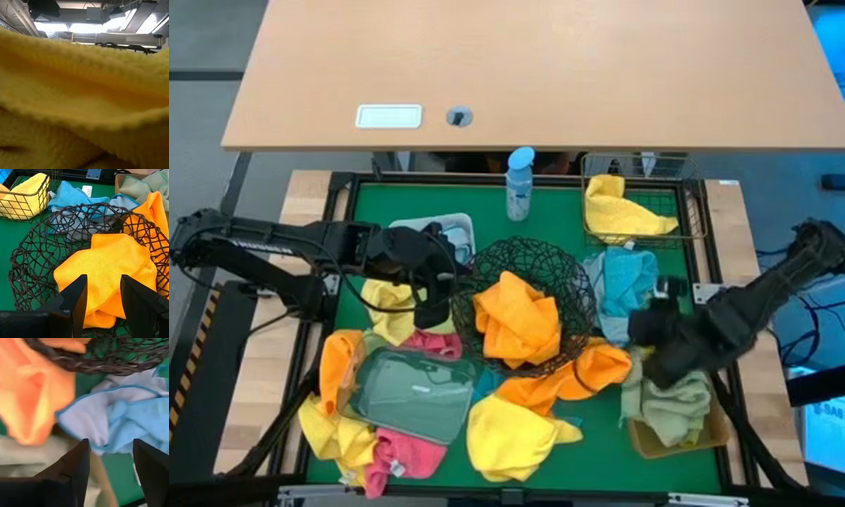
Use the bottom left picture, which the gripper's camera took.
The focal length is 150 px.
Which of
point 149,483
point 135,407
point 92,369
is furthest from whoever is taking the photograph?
point 135,407

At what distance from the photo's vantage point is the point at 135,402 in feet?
0.90

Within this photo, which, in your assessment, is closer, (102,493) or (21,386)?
(21,386)

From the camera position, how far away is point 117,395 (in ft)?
0.89

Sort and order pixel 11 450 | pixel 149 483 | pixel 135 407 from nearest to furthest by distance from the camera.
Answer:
pixel 149 483, pixel 11 450, pixel 135 407

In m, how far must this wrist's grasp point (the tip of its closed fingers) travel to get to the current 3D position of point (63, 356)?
0.13

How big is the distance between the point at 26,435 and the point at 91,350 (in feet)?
0.65

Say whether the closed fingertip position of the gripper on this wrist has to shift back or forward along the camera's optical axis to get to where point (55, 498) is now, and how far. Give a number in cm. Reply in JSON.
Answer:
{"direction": "back", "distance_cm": 6.5}

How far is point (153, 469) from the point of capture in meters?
0.07

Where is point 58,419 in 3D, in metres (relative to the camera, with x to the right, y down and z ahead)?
(-0.032, -0.003, 0.201)

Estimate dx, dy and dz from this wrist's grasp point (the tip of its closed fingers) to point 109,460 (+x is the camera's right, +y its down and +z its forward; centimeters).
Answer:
(3.1, 5.9, 20.4)

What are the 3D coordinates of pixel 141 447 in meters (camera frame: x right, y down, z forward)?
(0.034, 0.015, 0.089)

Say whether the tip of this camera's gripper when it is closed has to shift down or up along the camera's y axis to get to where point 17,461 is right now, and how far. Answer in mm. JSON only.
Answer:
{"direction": "down", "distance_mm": 39}

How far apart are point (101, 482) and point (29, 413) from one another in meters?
0.18

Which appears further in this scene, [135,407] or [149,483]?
[135,407]

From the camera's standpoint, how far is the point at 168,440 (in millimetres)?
282

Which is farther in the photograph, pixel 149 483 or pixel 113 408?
pixel 113 408

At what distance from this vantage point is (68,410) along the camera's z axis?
207 mm

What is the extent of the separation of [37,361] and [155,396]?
0.22 meters

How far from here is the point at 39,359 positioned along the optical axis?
0.20 meters

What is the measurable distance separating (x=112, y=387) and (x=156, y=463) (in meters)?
0.22

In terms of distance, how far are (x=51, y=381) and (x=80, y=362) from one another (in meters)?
0.04

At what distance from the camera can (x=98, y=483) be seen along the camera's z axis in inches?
11.23

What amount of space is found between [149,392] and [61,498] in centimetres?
27.9

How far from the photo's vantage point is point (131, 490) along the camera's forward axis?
1.068 feet

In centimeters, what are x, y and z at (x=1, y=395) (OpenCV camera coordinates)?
(-10.9, -3.6, 21.1)

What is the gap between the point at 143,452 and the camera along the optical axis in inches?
3.43
